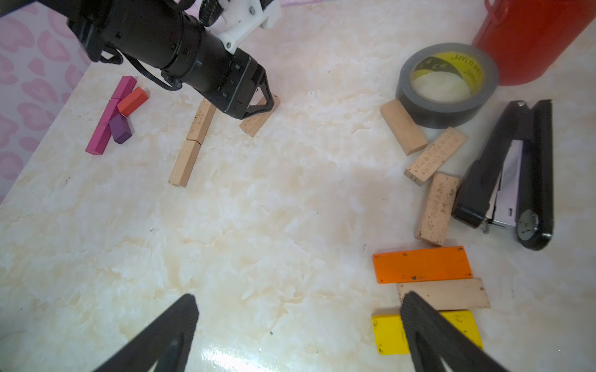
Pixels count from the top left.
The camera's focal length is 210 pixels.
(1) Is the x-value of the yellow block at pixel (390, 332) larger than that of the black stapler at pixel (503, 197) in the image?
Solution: no
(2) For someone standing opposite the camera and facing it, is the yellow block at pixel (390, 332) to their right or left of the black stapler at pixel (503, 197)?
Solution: right
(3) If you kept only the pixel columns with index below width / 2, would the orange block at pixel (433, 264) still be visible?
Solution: no
